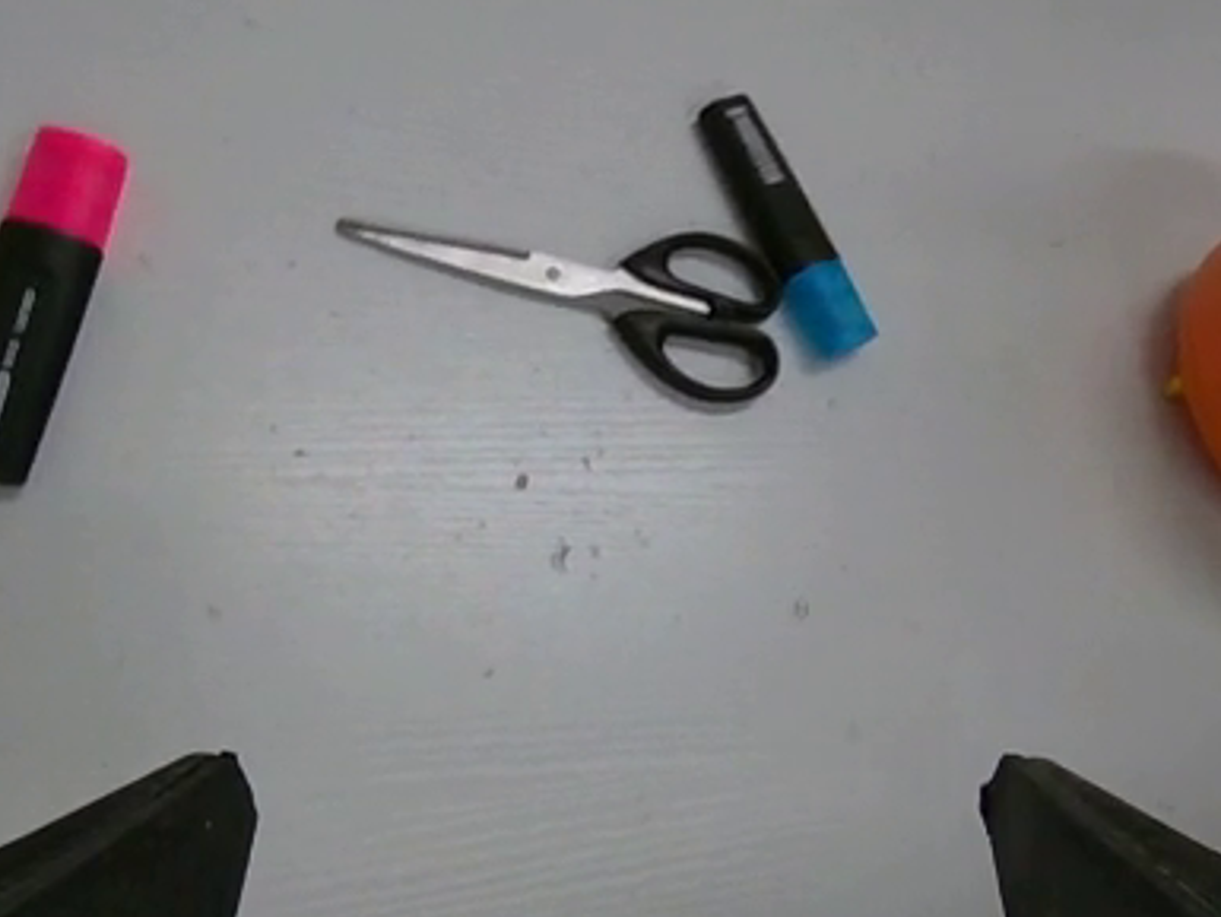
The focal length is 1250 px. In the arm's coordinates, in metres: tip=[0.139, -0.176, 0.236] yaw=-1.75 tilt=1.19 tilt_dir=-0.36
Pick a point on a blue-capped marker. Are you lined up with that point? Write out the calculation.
Blue-capped marker: at (829, 312)
Spot straight below the gripper: (322, 885)
Error right in the picture ≈ 0.164 m
Error up in the picture ≈ 0.206 m
Picture right, in the arm's axes = (cos(yaw), sin(yaw)) = (cos(-1.75), sin(-1.75)) = (-0.178, -0.984)
Picture up, in the arm's axes = (-sin(yaw), cos(yaw)) = (0.984, -0.178)
Move = error right · picture right + error up · picture up = 0.164 · (-0.178, -0.984) + 0.206 · (0.984, -0.178) = (0.174, -0.198) m
Target = tip + move = (0.139, -0.176) + (0.174, -0.198) = (0.313, -0.374) m
Length of the move = √(0.174² + (-0.198)²) = 0.264 m
Lined up (within 0.02 m)? 0.264 ≥ 0.02, so no
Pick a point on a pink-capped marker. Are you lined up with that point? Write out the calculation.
Pink-capped marker: at (45, 252)
Spot straight below the gripper: (322, 885)
Error right in the picture ≈ -0.090 m
Error up in the picture ≈ 0.169 m
Picture right, in the arm's axes = (cos(yaw), sin(yaw)) = (cos(-1.75), sin(-1.75)) = (-0.178, -0.984)
Picture up, in the arm's axes = (-sin(yaw), cos(yaw)) = (0.984, -0.178)
Move = error right · picture right + error up · picture up = -0.090 · (-0.178, -0.984) + 0.169 · (0.984, -0.178) = (0.182, 0.058) m
Target = tip + move = (0.139, -0.176) + (0.182, 0.058) = (0.321, -0.118) m
Length of the move = √(0.182² + 0.058²) = 0.191 m
Lined up (within 0.02 m)? 0.191 ≥ 0.02, so no
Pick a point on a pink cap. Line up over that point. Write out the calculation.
Pink cap: at (74, 172)
Spot straight below the gripper: (322, 885)
Error right in the picture ≈ -0.085 m
Error up in the picture ≈ 0.195 m
Picture right, in the arm's axes = (cos(yaw), sin(yaw)) = (cos(-1.75), sin(-1.75)) = (-0.178, -0.984)
Picture up, in the arm's axes = (-sin(yaw), cos(yaw)) = (0.984, -0.178)
Move = error right · picture right + error up · picture up = -0.085 · (-0.178, -0.984) + 0.195 · (0.984, -0.178) = (0.207, 0.049) m
Target = tip + move = (0.139, -0.176) + (0.207, 0.049) = (0.346, -0.127) m
Length of the move = √(0.207² + 0.049²) = 0.213 m
Lined up to begin with (within 0.02 m)? 0.213 ≥ 0.02, so no
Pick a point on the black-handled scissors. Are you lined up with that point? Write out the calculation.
Black-handled scissors: at (651, 306)
Spot straight below the gripper: (322, 885)
Error right in the picture ≈ 0.098 m
Error up in the picture ≈ 0.199 m
Picture right, in the arm's axes = (cos(yaw), sin(yaw)) = (cos(-1.75), sin(-1.75)) = (-0.178, -0.984)
Picture up, in the arm's axes = (-sin(yaw), cos(yaw)) = (0.984, -0.178)
Move = error right · picture right + error up · picture up = 0.098 · (-0.178, -0.984) + 0.199 · (0.984, -0.178) = (0.178, -0.132) m
Target = tip + move = (0.139, -0.176) + (0.178, -0.132) = (0.317, -0.308) m
Length of the move = √(0.178² + (-0.132)²) = 0.222 m
Lined up (within 0.02 m)? 0.222 ≥ 0.02, so no
